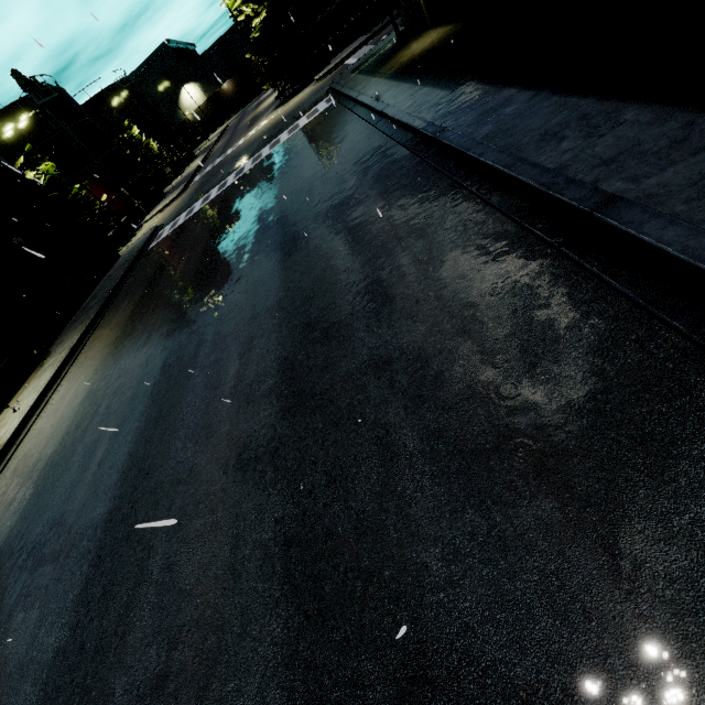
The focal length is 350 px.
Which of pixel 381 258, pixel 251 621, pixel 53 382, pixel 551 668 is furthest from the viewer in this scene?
pixel 53 382

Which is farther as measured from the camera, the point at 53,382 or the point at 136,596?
the point at 53,382

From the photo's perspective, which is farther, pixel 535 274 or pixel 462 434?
pixel 535 274

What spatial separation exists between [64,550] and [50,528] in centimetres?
117

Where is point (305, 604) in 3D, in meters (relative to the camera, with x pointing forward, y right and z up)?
(3.24, -0.43, -2.31)

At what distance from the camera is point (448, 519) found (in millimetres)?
3025

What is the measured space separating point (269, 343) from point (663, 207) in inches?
225

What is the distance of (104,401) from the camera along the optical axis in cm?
950

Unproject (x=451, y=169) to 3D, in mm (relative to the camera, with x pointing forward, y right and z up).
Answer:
(6828, 1910, 3553)

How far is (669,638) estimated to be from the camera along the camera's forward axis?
2008mm

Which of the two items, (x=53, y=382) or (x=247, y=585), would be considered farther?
(x=53, y=382)

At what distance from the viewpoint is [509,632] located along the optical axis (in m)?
2.38

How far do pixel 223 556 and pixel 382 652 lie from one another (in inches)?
87.5

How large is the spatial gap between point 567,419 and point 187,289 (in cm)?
1187

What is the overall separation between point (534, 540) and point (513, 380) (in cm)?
144

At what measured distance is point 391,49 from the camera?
1808cm

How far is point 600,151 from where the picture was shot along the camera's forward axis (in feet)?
14.7

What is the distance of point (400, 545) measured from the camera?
311 cm

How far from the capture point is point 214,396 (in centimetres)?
650

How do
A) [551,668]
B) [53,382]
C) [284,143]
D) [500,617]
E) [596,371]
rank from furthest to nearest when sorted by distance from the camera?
[284,143], [53,382], [596,371], [500,617], [551,668]

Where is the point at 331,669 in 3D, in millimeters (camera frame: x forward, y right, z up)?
(2811, -171, -2525)

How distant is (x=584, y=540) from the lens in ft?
8.09

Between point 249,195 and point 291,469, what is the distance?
14.9 m
